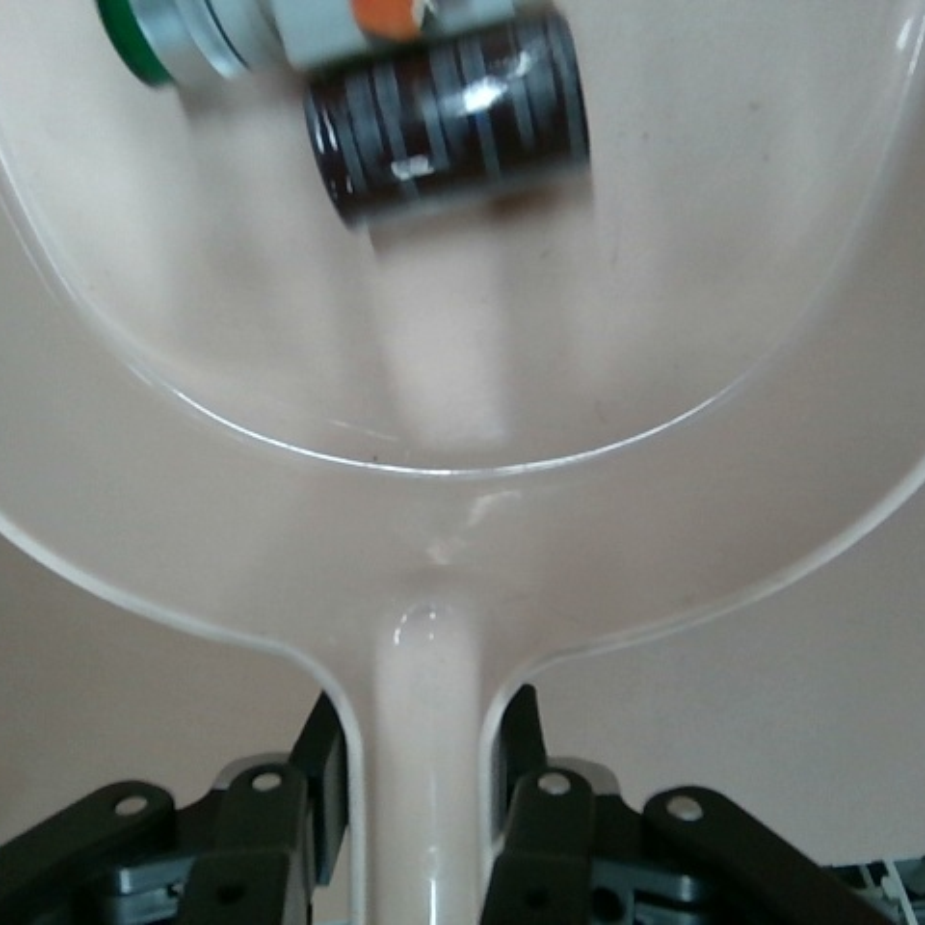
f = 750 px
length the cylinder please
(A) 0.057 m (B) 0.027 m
A
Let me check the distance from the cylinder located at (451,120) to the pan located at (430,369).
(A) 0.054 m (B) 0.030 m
A
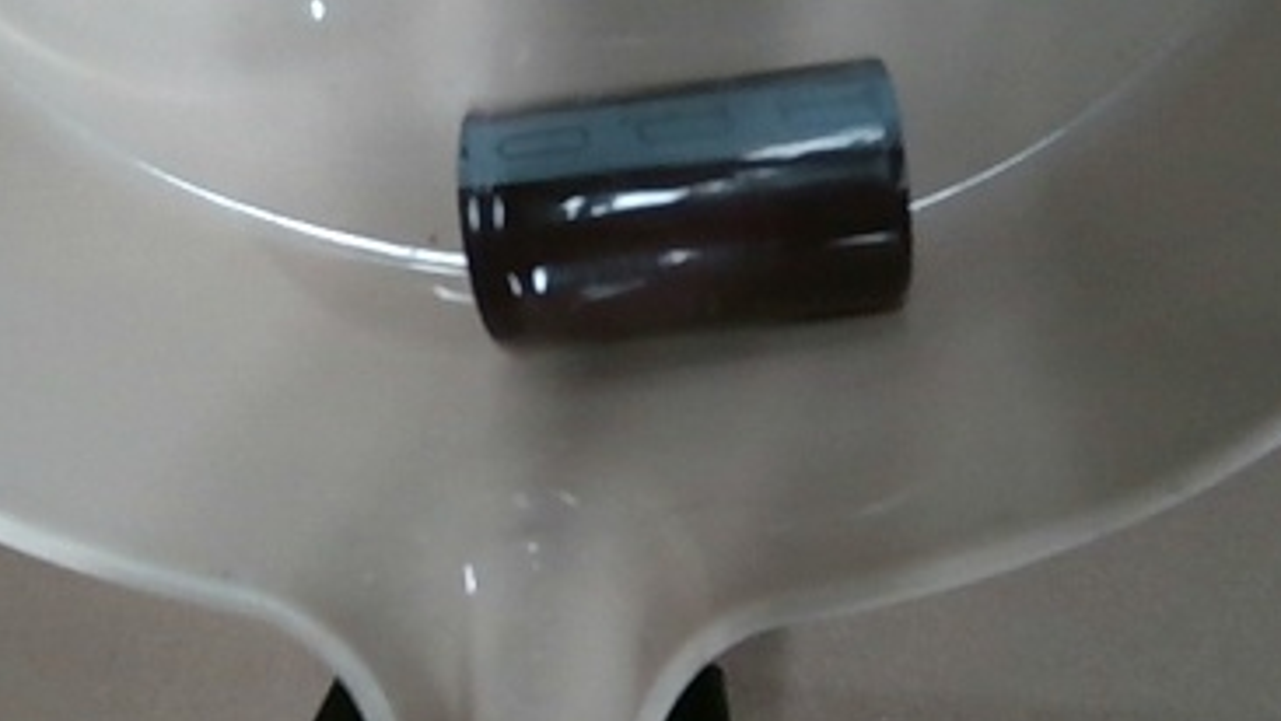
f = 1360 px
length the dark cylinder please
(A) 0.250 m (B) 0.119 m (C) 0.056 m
C
